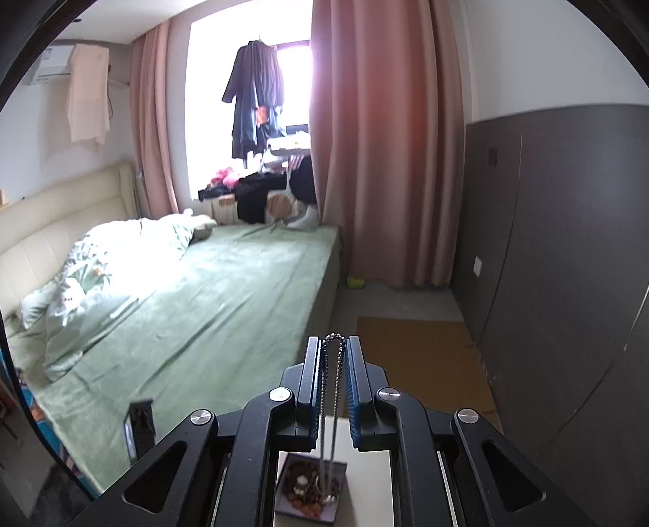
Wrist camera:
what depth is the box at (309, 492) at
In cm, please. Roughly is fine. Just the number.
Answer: 29
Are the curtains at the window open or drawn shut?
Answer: The curtains are open, letting bright light in.
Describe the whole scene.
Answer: This is a bedroom with a large bed covered in a green sheet, with a cream padded headboard and bunched-up bedding on it. Clothes hang and lie in piles by a bright window framed by pinkish curtains, and dark panels cover the lower part of the wall on the right. In the foreground, a black two-fingered gripper holds a metal chain above a small open box.
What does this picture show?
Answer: A black gripper holds a silver-coloured chain over a small open box of trinkets in a bedroom with a green-covered bed.
